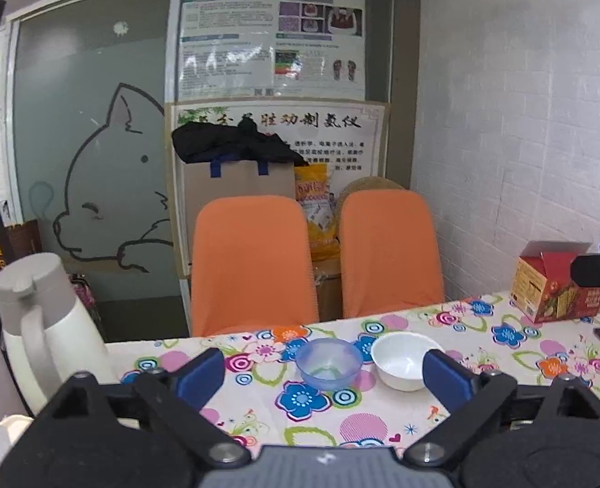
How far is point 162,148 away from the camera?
133.9 cm

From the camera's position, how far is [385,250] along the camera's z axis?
110.8cm

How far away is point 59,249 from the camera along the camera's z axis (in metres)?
1.36

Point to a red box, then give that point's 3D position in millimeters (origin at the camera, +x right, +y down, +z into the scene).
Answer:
(552,288), at (525, 84, 566)

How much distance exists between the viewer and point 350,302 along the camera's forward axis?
1.07 m

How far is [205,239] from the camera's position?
98.6 cm

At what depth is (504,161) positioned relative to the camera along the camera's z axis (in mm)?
942

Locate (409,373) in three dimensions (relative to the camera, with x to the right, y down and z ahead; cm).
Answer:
(17.2, 20.5, 49.4)

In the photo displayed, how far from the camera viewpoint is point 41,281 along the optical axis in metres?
0.25

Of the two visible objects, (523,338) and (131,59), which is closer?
(523,338)

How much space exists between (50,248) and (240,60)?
4.016ft

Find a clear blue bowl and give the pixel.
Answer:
(328, 367)

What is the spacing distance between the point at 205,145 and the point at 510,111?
1.05 m

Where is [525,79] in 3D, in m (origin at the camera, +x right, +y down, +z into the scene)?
(0.667, -0.521, 0.786)

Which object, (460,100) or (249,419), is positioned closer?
(249,419)

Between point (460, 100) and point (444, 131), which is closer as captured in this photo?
point (460, 100)

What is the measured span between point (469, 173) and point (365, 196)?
1.380ft

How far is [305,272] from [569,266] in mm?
712

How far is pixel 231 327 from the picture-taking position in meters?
1.01

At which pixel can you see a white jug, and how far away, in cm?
(50,326), 25.6 cm

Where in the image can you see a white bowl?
(403, 366)

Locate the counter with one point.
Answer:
(410, 423)
